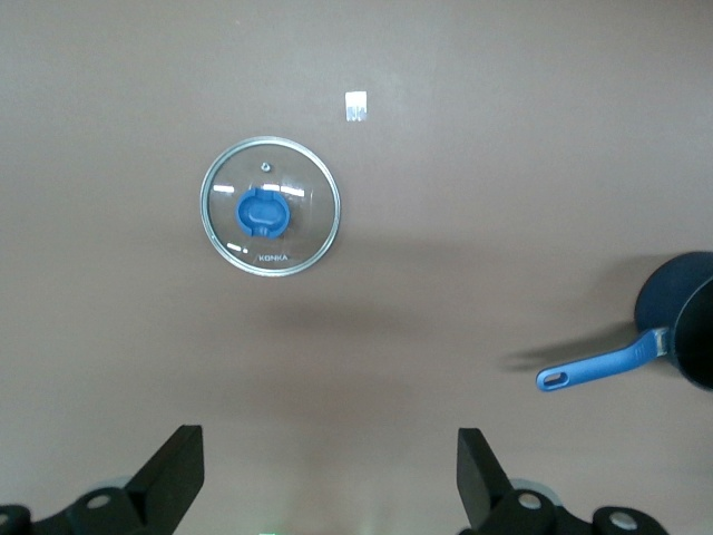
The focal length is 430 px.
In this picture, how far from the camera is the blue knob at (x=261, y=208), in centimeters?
~49 centimeters
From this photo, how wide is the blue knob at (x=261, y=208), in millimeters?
~64 millimeters
